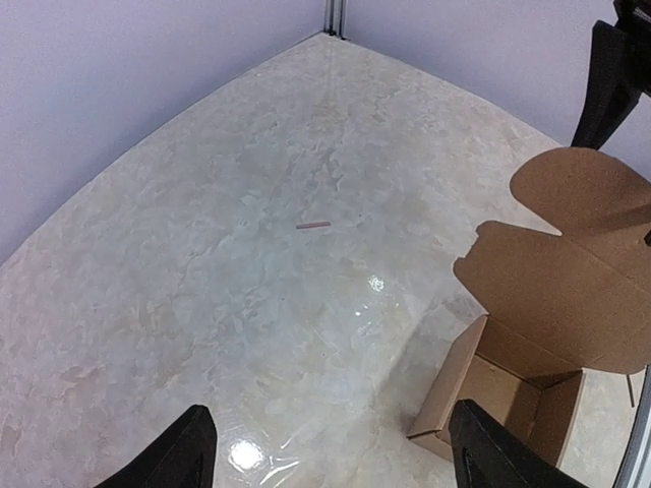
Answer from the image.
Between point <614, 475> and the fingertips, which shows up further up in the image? the fingertips
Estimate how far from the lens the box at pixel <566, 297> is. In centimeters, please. 19.4 centimeters
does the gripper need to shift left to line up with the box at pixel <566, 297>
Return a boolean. false
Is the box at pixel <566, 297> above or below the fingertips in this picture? above
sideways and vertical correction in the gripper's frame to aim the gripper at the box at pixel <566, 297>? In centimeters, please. right: 15.2 centimeters, down: 2.8 centimeters
